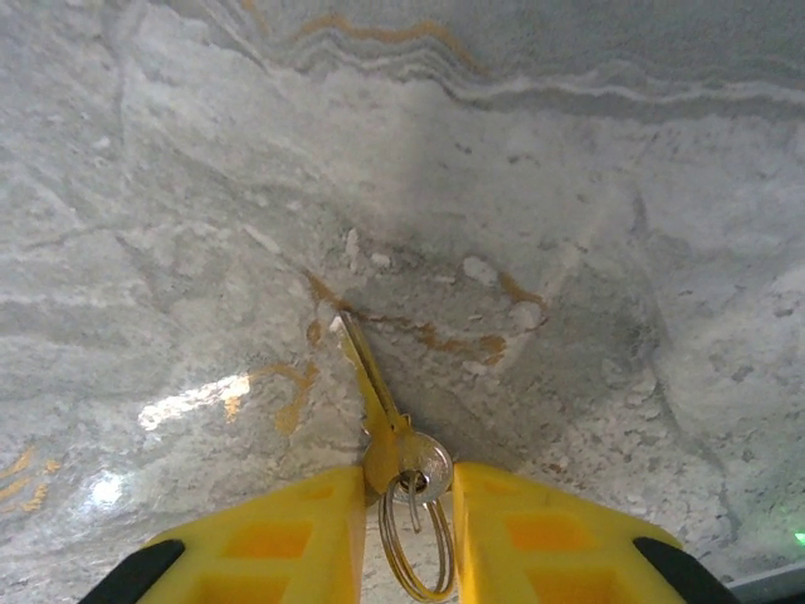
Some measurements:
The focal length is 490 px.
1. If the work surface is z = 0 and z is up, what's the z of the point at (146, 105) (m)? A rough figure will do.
0.00 m.
